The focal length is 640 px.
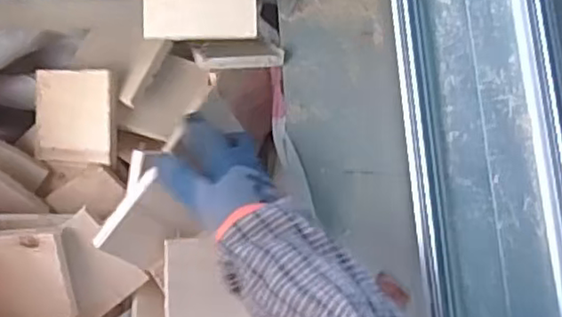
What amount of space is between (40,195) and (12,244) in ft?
0.265

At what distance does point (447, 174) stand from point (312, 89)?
0.160 m

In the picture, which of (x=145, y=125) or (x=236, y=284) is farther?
(x=145, y=125)

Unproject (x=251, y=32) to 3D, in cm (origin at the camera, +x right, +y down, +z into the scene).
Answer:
(-2.5, -9.9, 50.3)

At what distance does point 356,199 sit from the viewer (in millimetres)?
664

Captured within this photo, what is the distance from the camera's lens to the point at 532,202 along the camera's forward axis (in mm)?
618

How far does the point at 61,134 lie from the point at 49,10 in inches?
4.78

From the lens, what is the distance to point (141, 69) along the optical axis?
60.0 centimetres

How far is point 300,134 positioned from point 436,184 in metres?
0.143

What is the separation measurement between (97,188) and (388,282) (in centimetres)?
29.5

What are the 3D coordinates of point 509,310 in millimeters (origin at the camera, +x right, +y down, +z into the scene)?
(193, 129, 602)

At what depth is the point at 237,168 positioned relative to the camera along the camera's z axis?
0.533m

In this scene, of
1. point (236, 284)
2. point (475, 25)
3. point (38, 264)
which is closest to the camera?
point (236, 284)

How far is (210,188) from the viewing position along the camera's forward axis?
0.497m

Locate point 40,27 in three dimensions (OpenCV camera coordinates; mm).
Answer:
(-235, -128, 595)

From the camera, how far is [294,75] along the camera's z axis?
0.679 m

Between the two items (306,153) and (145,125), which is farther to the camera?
(306,153)

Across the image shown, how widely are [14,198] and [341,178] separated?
323mm

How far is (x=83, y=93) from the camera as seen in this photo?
58.6 cm

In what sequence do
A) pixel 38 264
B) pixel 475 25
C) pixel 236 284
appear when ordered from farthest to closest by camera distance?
1. pixel 475 25
2. pixel 38 264
3. pixel 236 284

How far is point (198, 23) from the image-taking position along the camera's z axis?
1.636 feet

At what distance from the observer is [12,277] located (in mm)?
559

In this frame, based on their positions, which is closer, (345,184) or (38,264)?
(38,264)
